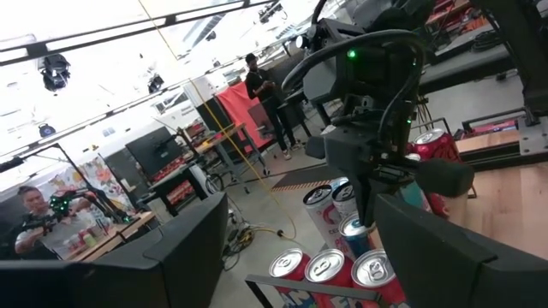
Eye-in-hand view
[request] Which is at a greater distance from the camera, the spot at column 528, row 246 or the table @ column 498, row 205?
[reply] table @ column 498, row 205
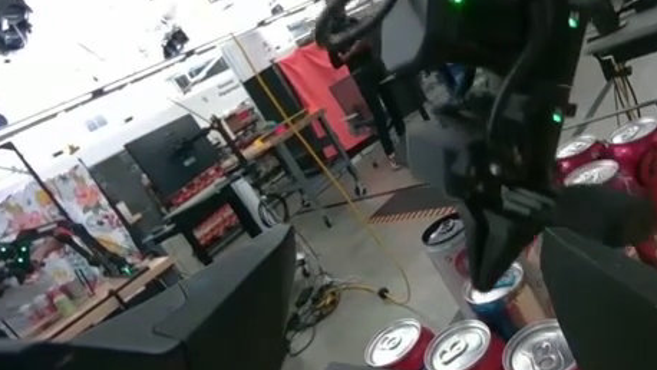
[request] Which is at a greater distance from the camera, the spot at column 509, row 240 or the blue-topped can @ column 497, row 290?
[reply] blue-topped can @ column 497, row 290
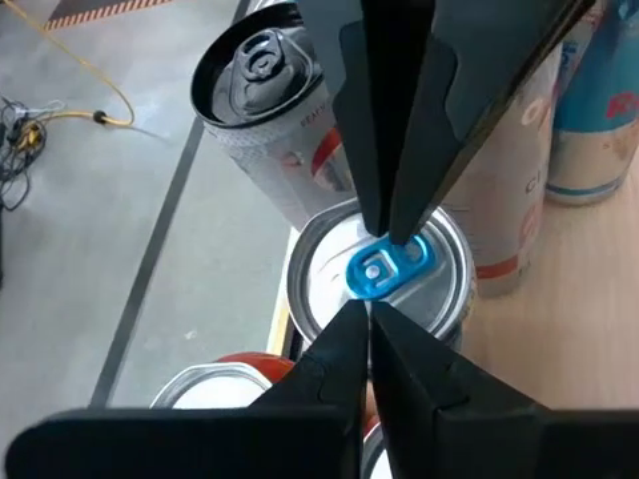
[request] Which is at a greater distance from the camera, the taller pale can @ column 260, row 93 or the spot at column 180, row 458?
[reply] taller pale can @ column 260, row 93
